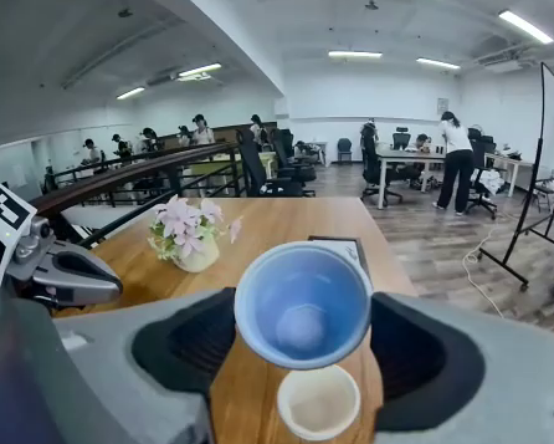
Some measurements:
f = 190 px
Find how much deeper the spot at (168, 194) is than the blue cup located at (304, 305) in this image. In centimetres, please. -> 101.0 centimeters
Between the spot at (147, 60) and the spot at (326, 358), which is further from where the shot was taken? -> the spot at (147, 60)
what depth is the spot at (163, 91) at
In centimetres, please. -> 475.9 centimeters
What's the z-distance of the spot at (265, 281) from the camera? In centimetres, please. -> 10.6 centimeters
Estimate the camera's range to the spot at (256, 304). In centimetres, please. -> 10.3 centimeters
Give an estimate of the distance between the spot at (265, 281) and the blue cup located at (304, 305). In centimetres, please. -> 3.0 centimeters
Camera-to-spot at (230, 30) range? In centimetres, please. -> 143.6 centimeters
